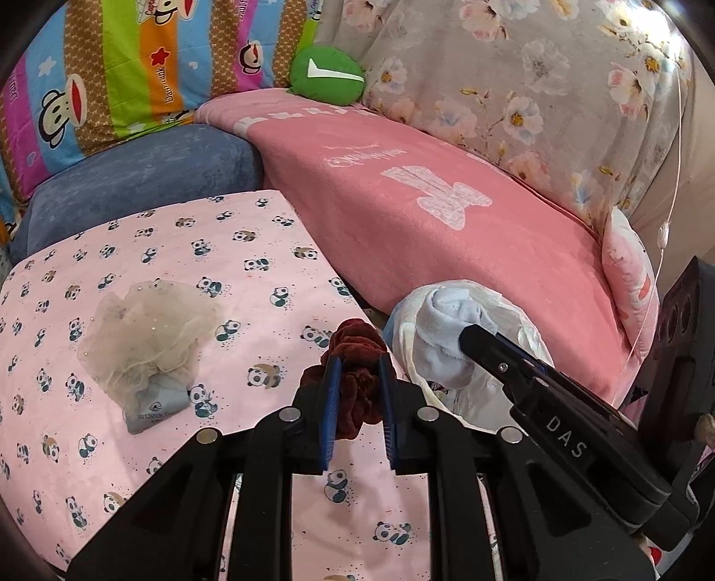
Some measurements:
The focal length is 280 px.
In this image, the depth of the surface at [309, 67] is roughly 91 cm.
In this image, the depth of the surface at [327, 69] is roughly 93 cm.
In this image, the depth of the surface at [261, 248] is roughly 39 cm.
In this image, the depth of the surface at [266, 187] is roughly 76 cm.
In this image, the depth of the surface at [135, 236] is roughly 33 cm.
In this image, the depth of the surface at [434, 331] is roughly 17 cm.
